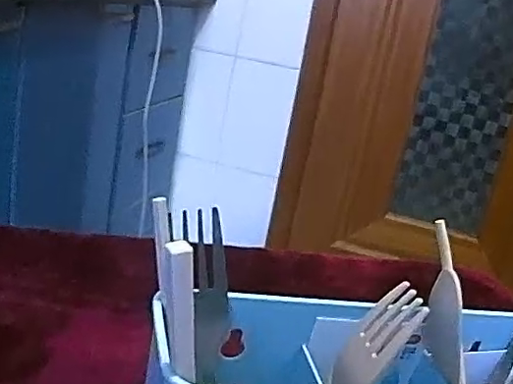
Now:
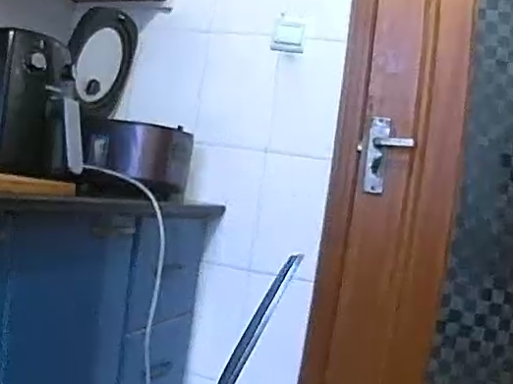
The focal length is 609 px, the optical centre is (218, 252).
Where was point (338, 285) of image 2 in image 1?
[322, 74]
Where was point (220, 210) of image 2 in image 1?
[211, 0]
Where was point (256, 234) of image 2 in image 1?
[245, 23]
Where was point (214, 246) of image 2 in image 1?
[204, 32]
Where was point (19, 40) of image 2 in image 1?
out of view
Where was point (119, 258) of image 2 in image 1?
[117, 44]
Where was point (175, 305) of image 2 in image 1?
[166, 89]
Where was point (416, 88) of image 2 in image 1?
out of view
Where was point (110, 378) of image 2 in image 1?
[108, 156]
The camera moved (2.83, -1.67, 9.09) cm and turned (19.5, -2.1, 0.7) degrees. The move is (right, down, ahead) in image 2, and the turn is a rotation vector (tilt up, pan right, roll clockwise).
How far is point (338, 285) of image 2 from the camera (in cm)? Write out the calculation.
In image 1: (322, 74)
Lens distortion: too large to triangulate
Depth by eye: about 141.9 cm
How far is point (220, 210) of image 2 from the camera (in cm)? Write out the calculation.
In image 1: (211, 0)
Lens distortion: too large to triangulate
Depth by eye: about 149.9 cm
